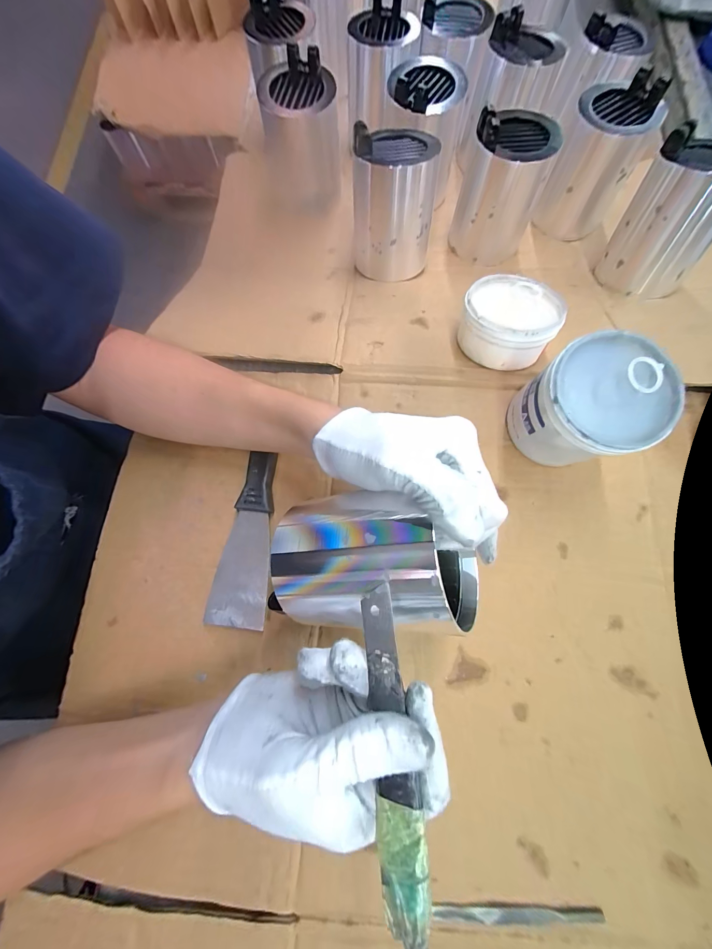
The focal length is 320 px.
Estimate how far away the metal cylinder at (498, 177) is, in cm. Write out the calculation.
Opposite edges: (526, 110), (483, 266)
Actual size ~ 18.3 cm
Size in pixels = sqrt((526 - 483)**2 + (266 - 110)**2) = 162 px
Distance = focal length * actual size / size in pixels = 320 * 18.3 / 162 = 36.1 cm
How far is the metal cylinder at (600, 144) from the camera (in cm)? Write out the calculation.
Opposite edges: (648, 68), (544, 234)
Actual size ~ 23.5 cm
Size in pixels = sqrt((648 - 544)**2 + (234 - 68)**2) = 196 px
Distance = focal length * actual size / size in pixels = 320 * 23.5 / 196 = 38.4 cm
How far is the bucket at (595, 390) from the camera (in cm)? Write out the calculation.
Opposite edges: (508, 406), (684, 406)
Actual size ~ 13.9 cm
Size in pixels = 684 - 508 = 176 px
Distance = focal length * actual size / size in pixels = 320 * 13.9 / 176 = 25.3 cm
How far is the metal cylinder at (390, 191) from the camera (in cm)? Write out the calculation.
Opposite edges: (397, 129), (382, 282)
Actual size ~ 17.5 cm
Size in pixels = sqrt((397 - 382)**2 + (282 - 129)**2) = 154 px
Distance = focal length * actual size / size in pixels = 320 * 17.5 / 154 = 36.4 cm
